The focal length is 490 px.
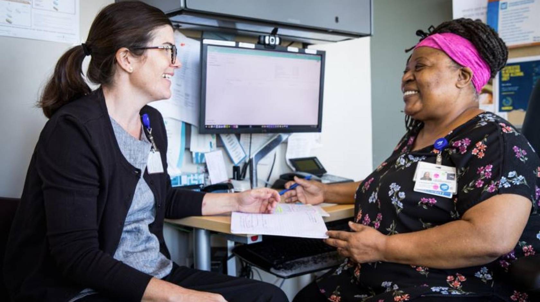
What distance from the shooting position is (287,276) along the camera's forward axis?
5.14 ft

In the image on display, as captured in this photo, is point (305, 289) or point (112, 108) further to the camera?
point (305, 289)

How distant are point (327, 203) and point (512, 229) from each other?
0.80 m

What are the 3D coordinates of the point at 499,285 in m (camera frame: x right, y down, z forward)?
(0.62, 0.37, 1.33)

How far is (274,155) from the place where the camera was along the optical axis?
7.77ft

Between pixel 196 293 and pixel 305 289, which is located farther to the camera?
pixel 305 289

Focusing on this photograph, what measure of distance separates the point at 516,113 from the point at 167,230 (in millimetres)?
1876

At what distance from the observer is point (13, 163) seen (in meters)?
1.71

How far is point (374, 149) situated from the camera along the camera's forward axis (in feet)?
10.0

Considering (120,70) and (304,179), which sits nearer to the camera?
(120,70)

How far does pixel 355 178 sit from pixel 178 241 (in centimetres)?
102

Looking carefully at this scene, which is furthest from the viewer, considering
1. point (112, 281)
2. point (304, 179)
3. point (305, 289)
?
point (304, 179)

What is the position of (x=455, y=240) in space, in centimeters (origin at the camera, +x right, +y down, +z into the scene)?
(48, 23, 128)

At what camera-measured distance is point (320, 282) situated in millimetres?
1619

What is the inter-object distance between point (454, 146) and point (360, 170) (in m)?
1.23

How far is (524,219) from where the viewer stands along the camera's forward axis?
1.25 metres

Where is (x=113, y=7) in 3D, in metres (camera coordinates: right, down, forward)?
(-0.43, -0.39, 1.34)

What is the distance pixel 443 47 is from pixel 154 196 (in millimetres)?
999

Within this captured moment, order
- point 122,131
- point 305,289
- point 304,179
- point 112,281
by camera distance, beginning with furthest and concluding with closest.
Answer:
point 304,179 > point 305,289 > point 122,131 > point 112,281

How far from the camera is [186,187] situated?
1.94 metres

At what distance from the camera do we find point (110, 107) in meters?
1.36

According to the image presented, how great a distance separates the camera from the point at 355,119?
8.58 feet

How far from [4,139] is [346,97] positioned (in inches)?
63.5
